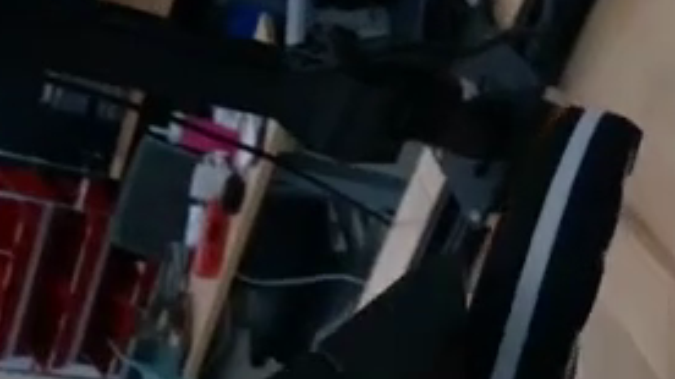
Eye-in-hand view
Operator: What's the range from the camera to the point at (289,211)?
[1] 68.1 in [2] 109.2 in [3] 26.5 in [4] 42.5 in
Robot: [2] 109.2 in
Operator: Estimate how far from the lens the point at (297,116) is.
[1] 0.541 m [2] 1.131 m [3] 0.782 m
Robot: [1] 0.541 m
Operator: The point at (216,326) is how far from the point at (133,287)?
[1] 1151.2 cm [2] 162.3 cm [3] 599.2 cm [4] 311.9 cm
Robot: [4] 311.9 cm
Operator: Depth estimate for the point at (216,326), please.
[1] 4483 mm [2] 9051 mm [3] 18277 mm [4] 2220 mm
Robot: [4] 2220 mm
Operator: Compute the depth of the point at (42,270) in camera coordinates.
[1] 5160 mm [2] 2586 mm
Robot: [1] 5160 mm
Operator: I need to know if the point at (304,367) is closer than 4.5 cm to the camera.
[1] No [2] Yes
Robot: [1] No
